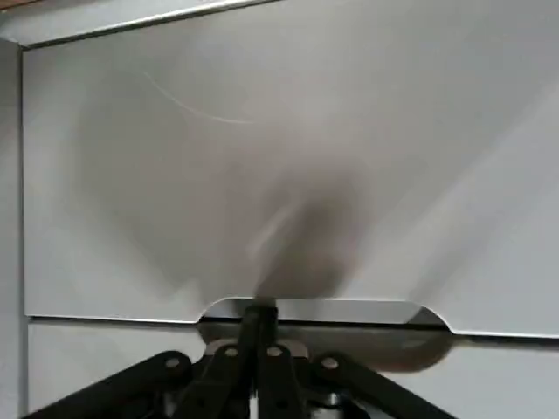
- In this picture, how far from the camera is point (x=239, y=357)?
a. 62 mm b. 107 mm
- b.
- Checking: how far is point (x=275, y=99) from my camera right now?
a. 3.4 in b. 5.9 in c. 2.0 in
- b.
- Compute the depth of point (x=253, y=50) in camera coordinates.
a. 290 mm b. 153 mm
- b.
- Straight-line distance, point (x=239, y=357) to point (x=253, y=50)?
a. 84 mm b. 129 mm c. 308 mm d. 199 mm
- b.
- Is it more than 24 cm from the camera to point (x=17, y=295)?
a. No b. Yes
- a.
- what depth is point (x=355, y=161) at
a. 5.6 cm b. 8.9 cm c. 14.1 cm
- c.
